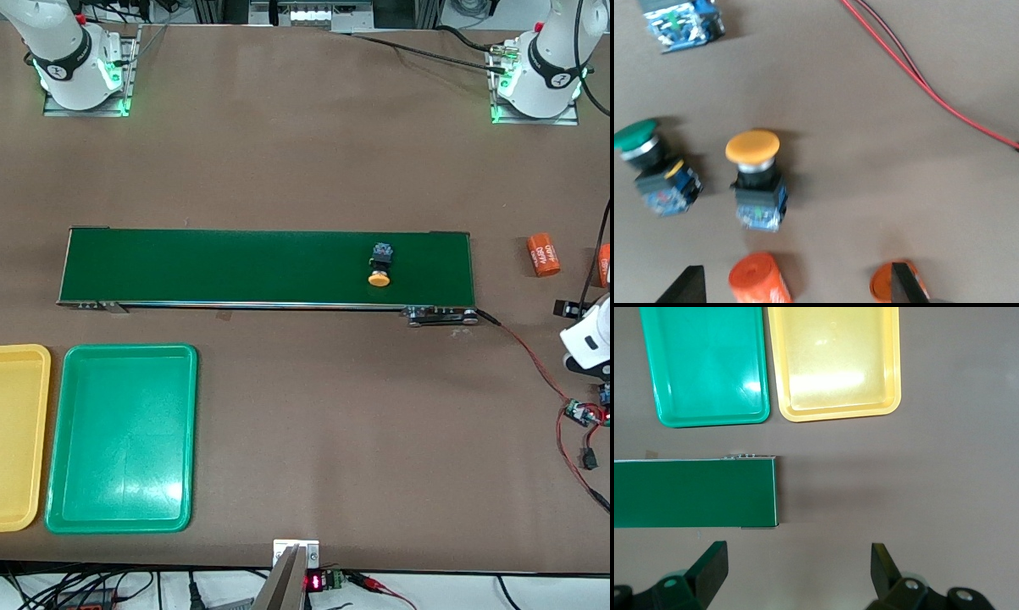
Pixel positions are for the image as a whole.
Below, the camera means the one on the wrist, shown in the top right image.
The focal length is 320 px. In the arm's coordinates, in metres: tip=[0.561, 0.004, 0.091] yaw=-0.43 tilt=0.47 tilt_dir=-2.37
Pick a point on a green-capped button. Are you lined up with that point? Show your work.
Green-capped button: at (651, 168)
Spot straight below the gripper: (829, 166)
Error right in the picture ≈ -0.141 m
Error up in the picture ≈ 0.001 m
Picture right, in the arm's axes = (cos(yaw), sin(yaw)) = (cos(-0.43), sin(-0.43)) = (0.909, -0.417)
Picture up, in the arm's axes = (-sin(yaw), cos(yaw)) = (0.417, 0.909)
Move = error right × picture right + error up × picture up = -0.141 × (0.909, -0.417) + 0.001 × (0.417, 0.909) = (-0.128, 0.060) m
Target = tip + move = (0.561, 0.004) + (-0.128, 0.060) = (0.433, 0.064) m
Distance to move = √((-0.128)² + 0.060²) = 0.141 m
Lined up (within 0.02 m)? 0.141 ≥ 0.02, so no
